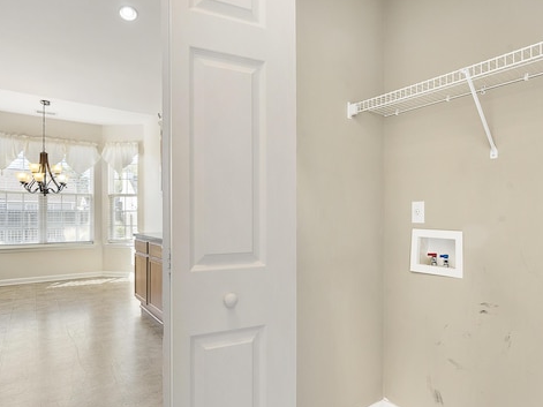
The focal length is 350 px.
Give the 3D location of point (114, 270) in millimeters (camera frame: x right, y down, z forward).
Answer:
(-3040, 1310, 7009)

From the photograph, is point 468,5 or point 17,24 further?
point 17,24

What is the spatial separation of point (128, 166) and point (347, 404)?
6341 millimetres

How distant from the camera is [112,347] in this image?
3423 mm

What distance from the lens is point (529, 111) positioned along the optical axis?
1.48 metres

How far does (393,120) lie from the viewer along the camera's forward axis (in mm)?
2014

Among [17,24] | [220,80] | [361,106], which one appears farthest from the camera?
[17,24]

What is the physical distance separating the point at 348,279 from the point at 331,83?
104 cm

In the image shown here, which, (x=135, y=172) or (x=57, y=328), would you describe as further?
(x=135, y=172)

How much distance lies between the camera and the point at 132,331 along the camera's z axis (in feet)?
12.7

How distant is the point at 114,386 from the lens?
265 centimetres

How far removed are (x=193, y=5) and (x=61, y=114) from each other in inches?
251

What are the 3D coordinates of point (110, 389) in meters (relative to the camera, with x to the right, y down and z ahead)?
(-1.18, 1.36, 2.61)

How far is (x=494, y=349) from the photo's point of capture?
158 cm

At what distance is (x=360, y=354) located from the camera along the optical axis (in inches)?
75.8

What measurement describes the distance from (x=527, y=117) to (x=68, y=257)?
738 centimetres

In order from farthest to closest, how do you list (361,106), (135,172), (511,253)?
(135,172), (361,106), (511,253)

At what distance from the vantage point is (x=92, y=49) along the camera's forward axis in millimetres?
3566

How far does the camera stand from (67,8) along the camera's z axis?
9.49 ft

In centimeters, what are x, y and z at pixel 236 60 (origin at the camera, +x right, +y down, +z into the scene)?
(-12, -51, 129)

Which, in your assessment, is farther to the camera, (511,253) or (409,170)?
(409,170)

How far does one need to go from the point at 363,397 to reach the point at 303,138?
57.7 inches

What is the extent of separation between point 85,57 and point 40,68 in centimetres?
71
